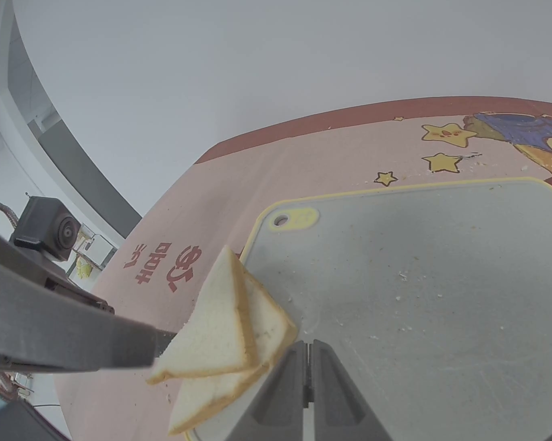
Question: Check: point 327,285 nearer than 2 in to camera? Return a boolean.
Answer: False

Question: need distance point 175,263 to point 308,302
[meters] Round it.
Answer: About 0.16 m.

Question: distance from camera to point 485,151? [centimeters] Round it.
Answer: About 14 cm.

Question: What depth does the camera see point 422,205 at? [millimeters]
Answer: About 129 mm.

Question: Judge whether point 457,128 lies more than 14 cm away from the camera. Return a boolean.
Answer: True

